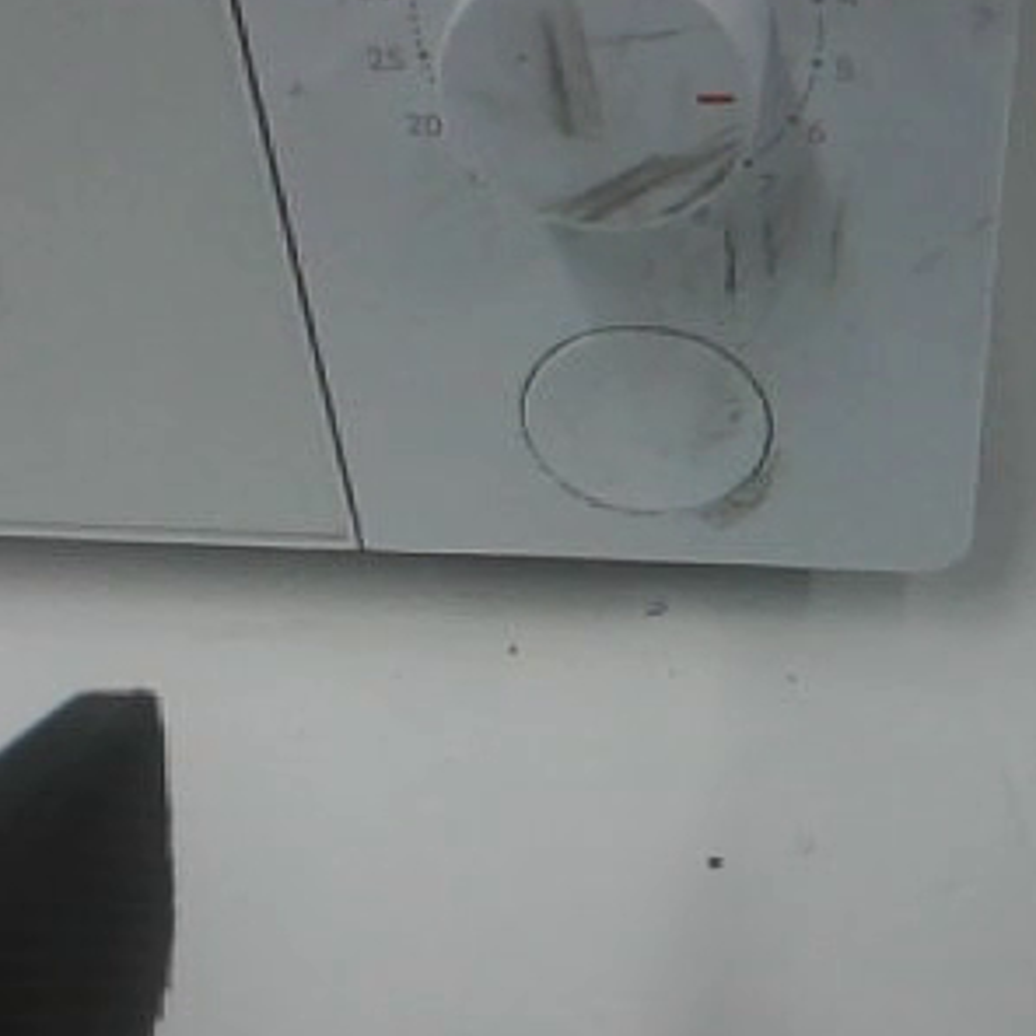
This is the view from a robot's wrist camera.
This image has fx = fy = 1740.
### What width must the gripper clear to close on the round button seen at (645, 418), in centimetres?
3.6

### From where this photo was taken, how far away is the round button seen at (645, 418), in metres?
0.247

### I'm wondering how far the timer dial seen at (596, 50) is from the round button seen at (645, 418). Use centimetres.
7.0

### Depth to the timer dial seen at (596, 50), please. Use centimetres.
19.2

